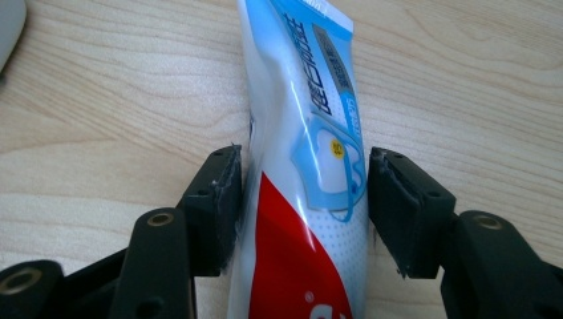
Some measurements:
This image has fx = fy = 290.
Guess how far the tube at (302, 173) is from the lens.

7.4 centimeters

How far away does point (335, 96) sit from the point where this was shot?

8.7 centimeters

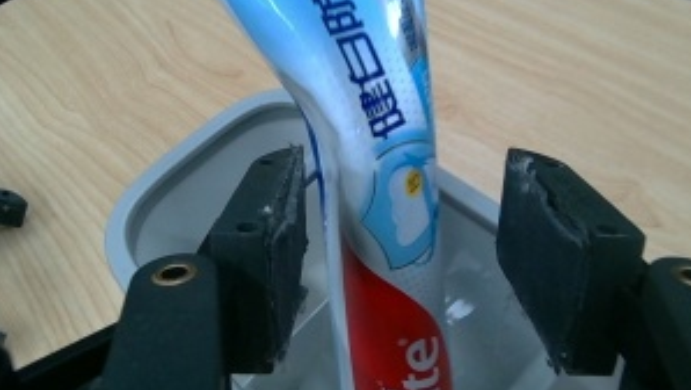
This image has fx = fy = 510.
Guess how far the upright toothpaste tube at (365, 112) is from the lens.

9.7 centimeters

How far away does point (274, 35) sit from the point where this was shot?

9.1 centimeters

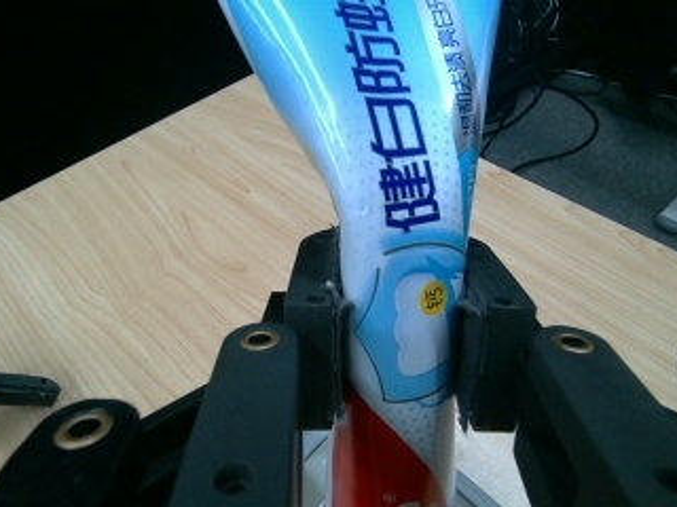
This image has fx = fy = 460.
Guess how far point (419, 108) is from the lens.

8.1 centimeters

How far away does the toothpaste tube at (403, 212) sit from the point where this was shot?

8.1 centimeters

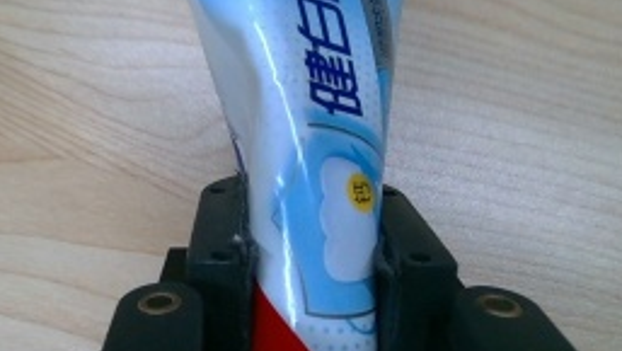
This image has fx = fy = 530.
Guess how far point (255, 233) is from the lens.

8.0 centimeters

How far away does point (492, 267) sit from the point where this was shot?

13.4 centimeters

